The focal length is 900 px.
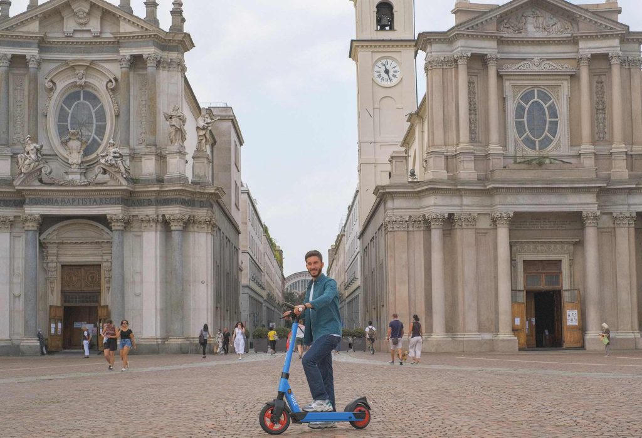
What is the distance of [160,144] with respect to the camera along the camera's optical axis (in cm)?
4712

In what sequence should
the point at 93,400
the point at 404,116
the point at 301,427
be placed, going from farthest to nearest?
1. the point at 404,116
2. the point at 93,400
3. the point at 301,427

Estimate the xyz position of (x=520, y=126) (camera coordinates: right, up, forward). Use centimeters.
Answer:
(1088, 506, 4909)

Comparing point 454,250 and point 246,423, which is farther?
point 454,250

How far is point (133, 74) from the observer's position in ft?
155

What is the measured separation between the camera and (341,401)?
16.6m

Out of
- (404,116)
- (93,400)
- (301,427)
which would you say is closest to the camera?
(301,427)

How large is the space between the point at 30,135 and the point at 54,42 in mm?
5132

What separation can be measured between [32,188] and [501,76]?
82.4 feet

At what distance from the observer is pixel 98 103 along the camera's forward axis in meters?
48.1

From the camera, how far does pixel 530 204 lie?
4666cm

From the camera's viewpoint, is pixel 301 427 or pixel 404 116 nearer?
pixel 301 427

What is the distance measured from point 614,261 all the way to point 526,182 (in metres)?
6.43

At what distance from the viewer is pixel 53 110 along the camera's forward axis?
47656mm

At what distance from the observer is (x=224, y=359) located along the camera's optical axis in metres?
40.9

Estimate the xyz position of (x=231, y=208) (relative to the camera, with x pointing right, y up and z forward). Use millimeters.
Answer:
(-7085, 839, 70938)

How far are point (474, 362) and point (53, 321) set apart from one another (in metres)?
23.0

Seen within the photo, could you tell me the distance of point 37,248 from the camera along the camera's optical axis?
45656 mm

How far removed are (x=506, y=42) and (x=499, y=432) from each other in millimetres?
39066

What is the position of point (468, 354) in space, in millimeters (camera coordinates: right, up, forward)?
(7068, -6513, 43125)

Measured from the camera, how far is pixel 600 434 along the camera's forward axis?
1164 centimetres

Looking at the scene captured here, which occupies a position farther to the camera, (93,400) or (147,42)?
(147,42)

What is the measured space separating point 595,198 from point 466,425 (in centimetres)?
3627
